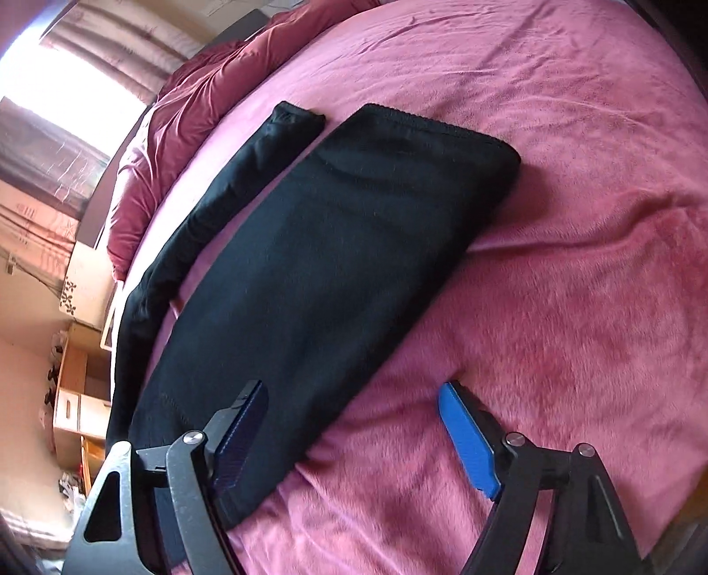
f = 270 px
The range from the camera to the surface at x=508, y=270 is 3.9 inches.
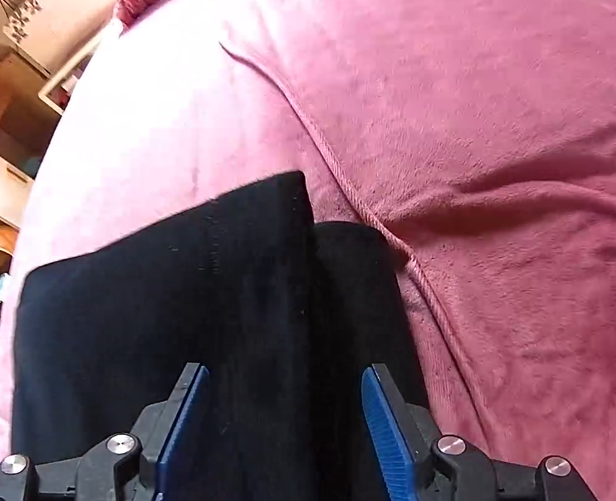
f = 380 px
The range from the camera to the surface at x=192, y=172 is 11.7 inches.
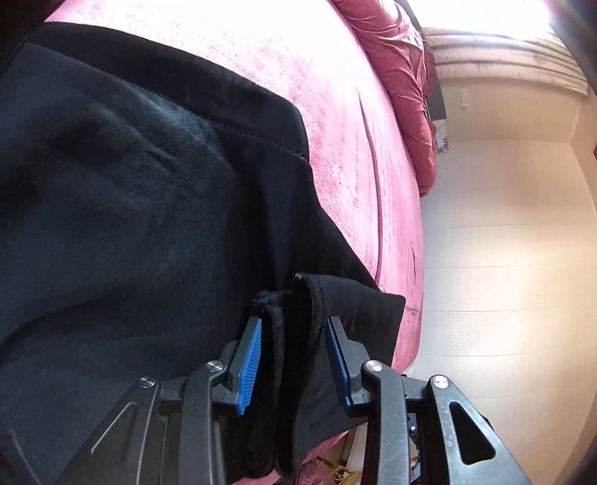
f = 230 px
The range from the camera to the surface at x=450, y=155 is 73.2 inches.
